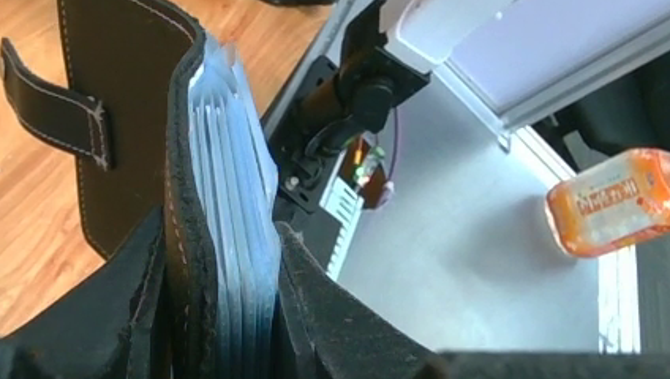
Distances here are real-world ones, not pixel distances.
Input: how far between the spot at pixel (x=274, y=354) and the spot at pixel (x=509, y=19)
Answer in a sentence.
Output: The straight-line distance between the spot at pixel (x=274, y=354) and the spot at pixel (x=509, y=19) is 857 mm.
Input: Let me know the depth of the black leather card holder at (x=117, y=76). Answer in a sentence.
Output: Seen from the camera, the black leather card holder at (x=117, y=76) lies at a depth of 181 mm.
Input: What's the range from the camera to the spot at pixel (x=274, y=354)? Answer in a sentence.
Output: Along the camera's viewing axis, the spot at pixel (x=274, y=354) is 104 mm out.
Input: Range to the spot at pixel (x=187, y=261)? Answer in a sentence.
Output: The distance from the camera to the spot at pixel (x=187, y=261) is 101 mm.
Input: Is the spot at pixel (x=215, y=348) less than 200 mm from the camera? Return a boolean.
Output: True
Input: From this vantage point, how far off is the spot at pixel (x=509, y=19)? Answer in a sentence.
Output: The spot at pixel (x=509, y=19) appears at a camera distance of 894 mm.
